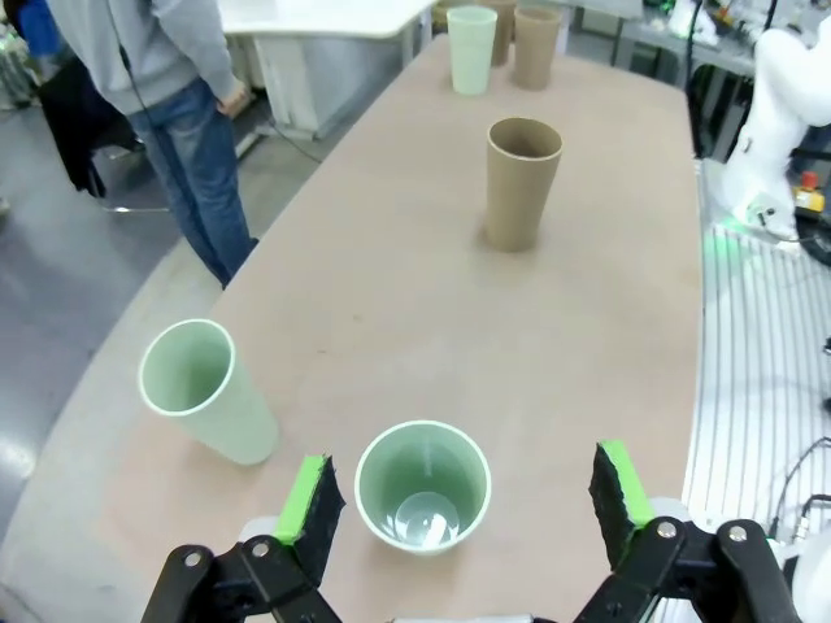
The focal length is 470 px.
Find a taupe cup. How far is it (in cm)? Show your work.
Position in the image: (523, 207)
Endpoints: (486, 184), (550, 185)
Apparent span = √((550 - 486)² + (185 - 184)²) = 64 px
Real span ≈ 7.3 cm
Distance from the camera = focal length × real span / apparent span = 470 × 7.3 / 64 = 53.6 cm
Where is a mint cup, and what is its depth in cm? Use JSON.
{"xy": [471, 25], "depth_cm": 69.3}
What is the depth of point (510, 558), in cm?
39.8
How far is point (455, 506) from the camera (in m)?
0.42
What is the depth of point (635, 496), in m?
0.10
